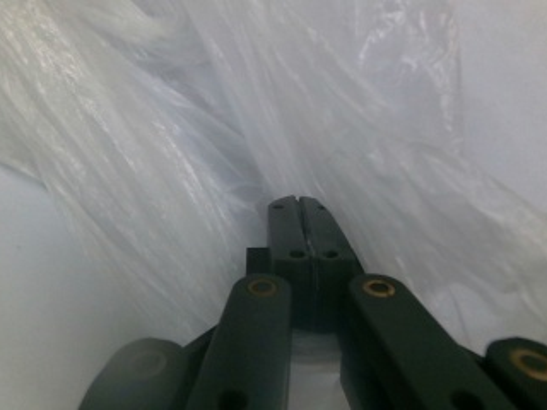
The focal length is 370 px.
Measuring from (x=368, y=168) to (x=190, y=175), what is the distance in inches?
2.39

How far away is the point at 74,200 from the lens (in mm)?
117

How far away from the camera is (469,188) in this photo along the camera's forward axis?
128mm

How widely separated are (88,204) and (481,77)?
140mm

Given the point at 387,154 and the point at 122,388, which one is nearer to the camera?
the point at 122,388

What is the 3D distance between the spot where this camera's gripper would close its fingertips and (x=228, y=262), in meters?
0.029

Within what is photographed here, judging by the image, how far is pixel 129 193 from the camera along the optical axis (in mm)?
123

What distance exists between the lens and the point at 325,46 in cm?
12.5

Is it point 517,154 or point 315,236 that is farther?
point 517,154

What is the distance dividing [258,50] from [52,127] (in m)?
0.072

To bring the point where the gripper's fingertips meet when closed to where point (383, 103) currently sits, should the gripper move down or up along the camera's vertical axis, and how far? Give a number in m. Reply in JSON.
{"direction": "up", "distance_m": 0.041}

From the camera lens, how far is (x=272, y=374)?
2.04 inches

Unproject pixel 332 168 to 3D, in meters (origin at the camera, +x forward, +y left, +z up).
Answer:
(0.128, -0.020, 0.013)

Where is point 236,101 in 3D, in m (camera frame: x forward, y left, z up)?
(0.126, 0.013, 0.035)

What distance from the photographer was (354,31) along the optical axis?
12.7 centimetres

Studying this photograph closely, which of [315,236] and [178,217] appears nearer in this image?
[315,236]

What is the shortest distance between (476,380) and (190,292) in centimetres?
9.1

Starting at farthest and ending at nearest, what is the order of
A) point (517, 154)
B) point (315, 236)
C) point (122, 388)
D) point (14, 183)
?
1. point (517, 154)
2. point (14, 183)
3. point (315, 236)
4. point (122, 388)

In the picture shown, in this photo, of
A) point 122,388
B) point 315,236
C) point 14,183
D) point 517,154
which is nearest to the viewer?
point 122,388

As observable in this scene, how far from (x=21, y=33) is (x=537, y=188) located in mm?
180

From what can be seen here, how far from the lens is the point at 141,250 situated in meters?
0.123

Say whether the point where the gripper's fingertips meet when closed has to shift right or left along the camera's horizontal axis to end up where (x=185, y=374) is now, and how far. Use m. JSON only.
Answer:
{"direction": "left", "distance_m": 0.019}

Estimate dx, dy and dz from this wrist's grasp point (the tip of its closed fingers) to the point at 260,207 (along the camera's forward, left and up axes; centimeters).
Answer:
(1.6, 1.1, 0.6)

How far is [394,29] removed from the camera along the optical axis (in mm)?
128

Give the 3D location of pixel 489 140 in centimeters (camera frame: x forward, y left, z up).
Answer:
(12.9, -7.4, 2.2)

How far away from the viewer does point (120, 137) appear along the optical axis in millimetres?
123

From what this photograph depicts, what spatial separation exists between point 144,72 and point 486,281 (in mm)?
140
